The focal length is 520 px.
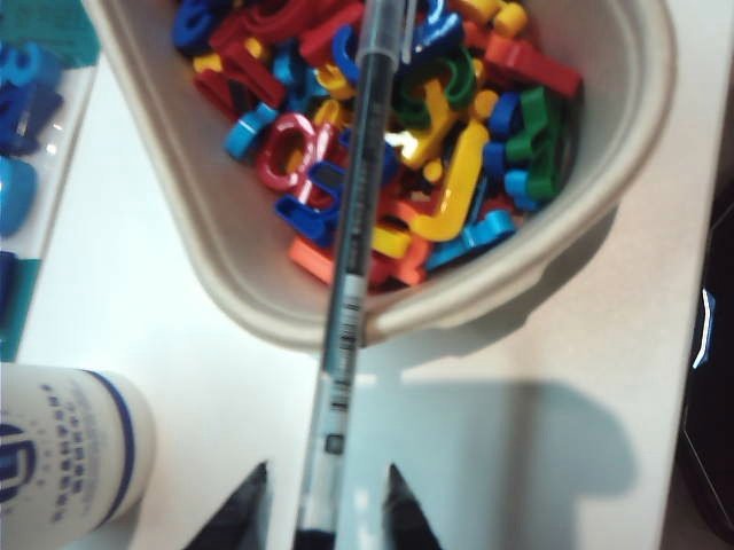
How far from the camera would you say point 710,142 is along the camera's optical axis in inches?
5.37

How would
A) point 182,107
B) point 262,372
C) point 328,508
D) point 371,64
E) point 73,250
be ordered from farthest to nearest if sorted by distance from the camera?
point 73,250
point 262,372
point 182,107
point 371,64
point 328,508

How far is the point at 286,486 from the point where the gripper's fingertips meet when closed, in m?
0.075

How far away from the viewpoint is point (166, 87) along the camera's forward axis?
0.148m

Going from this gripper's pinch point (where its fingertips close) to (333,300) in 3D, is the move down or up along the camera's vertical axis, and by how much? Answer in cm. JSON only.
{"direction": "up", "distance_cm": 3.3}

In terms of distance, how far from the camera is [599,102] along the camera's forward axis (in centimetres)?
12.0

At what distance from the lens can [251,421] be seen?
16.9 centimetres

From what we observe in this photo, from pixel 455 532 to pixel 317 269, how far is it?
0.082 meters

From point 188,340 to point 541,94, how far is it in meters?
0.135

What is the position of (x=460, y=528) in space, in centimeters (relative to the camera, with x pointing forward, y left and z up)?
(14.4, -2.3, -6.9)

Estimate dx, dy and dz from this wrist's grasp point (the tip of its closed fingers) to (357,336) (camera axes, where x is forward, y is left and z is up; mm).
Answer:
(6, -5, 26)

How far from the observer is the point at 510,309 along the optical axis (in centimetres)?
14.7

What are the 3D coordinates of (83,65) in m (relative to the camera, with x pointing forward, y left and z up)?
(0.212, 0.119, 0.085)

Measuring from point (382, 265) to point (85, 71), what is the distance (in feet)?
0.528

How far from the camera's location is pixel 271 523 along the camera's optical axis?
162 millimetres

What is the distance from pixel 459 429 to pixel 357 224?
0.073 m

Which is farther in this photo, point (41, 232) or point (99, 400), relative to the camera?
point (41, 232)

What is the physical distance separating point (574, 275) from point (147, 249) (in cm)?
14.6

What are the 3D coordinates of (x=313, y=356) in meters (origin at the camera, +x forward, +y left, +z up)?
(0.165, 0.020, -0.025)

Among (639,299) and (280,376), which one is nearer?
(639,299)

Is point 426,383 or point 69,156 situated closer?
point 426,383

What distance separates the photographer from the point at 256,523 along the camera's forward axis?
0.271 ft

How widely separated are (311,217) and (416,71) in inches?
1.81

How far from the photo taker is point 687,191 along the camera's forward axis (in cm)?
13.7

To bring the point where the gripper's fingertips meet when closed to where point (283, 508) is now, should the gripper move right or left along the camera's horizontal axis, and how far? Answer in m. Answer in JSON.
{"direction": "left", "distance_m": 0.019}

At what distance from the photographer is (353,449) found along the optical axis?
0.157 metres

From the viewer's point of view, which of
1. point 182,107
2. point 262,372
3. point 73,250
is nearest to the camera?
point 182,107
